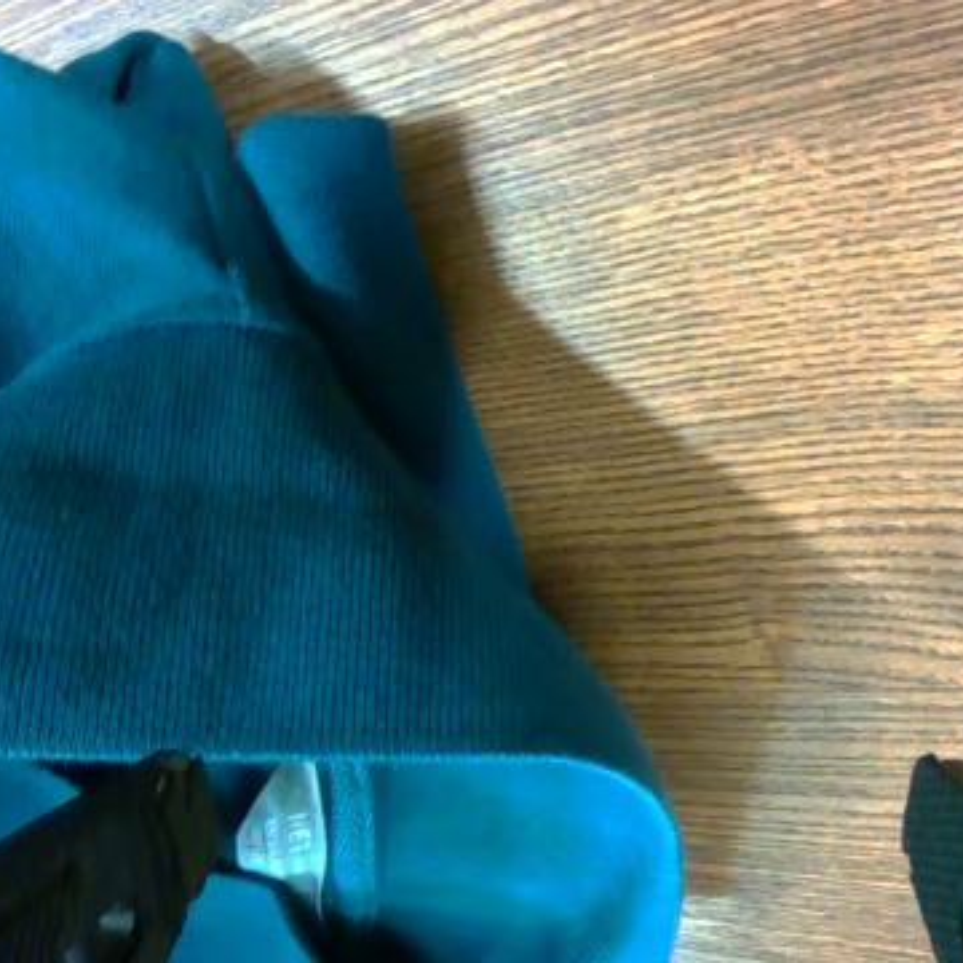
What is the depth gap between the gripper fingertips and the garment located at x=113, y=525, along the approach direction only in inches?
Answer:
1.7 in.
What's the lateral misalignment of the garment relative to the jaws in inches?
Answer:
2.7 in to the left.
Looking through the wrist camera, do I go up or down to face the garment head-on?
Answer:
Up.
